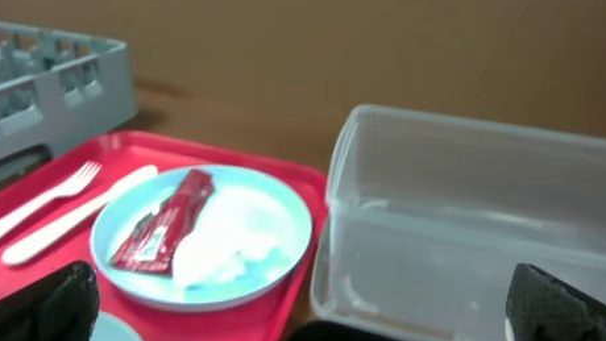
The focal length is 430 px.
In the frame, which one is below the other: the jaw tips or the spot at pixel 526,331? the spot at pixel 526,331
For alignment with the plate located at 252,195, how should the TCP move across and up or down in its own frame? 53 mm to the left, 170 mm down
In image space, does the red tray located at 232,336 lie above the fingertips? no
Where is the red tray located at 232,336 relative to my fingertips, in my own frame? 49 mm to the left, 179 mm down, 132 mm forward
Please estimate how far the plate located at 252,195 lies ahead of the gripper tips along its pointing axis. around 289 mm
